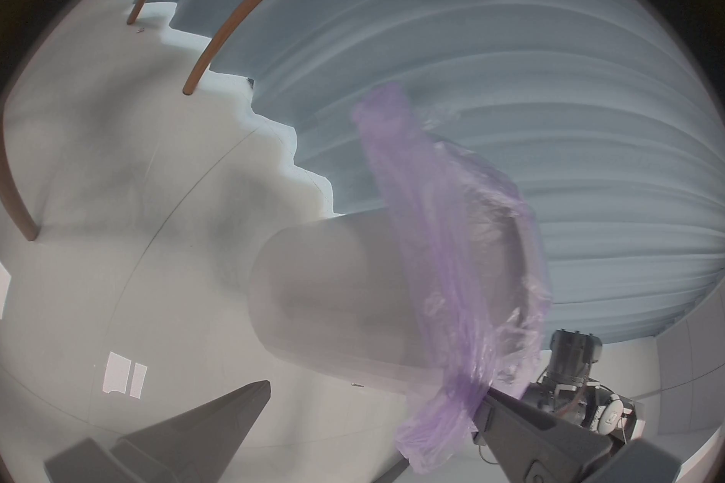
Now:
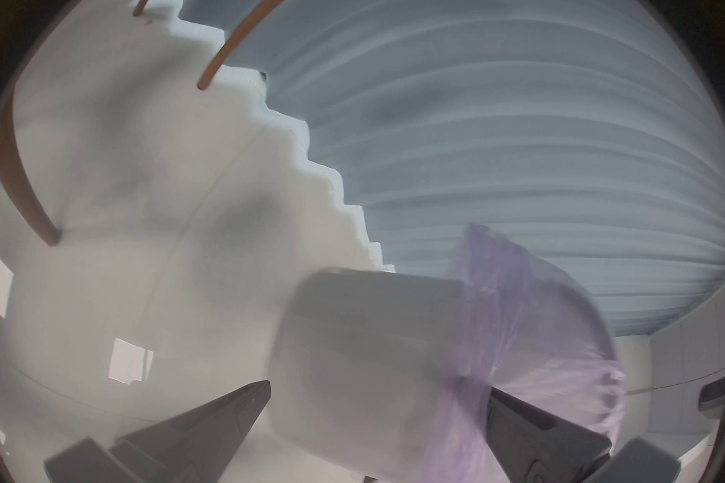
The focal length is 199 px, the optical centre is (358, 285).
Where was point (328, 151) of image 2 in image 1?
[315, 154]
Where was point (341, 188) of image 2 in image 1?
[330, 195]
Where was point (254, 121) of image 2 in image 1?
[240, 126]
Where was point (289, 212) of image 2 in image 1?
[273, 217]
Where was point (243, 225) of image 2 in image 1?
[222, 228]
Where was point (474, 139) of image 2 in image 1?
[465, 137]
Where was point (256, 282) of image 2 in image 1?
[234, 288]
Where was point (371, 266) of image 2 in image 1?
hidden
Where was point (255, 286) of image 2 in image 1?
[233, 293]
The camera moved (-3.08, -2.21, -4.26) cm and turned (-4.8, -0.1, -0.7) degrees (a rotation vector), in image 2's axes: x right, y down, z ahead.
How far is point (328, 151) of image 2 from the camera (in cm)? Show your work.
Match in image 1: (315, 154)
Lens distortion: too large to triangulate
Depth by eye: about 49.0 cm
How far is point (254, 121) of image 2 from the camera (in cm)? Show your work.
Match in image 1: (240, 126)
Lens distortion: too large to triangulate
Depth by eye: about 38.9 cm
